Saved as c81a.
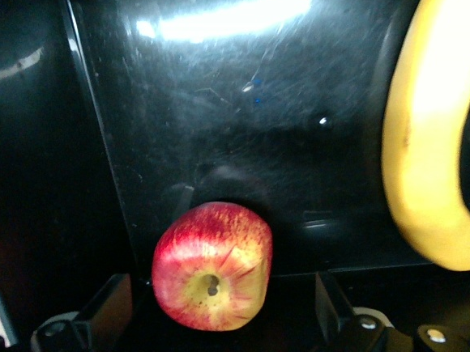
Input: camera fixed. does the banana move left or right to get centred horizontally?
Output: Left
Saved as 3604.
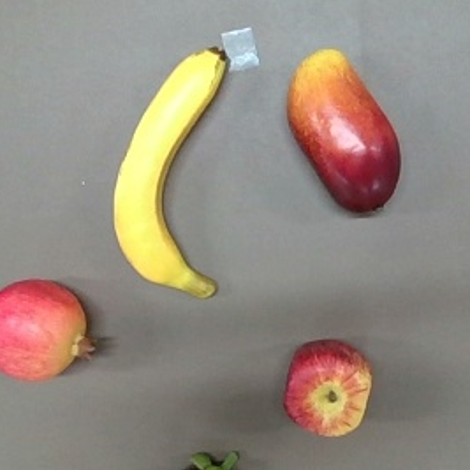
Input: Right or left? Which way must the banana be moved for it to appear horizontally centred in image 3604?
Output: Right
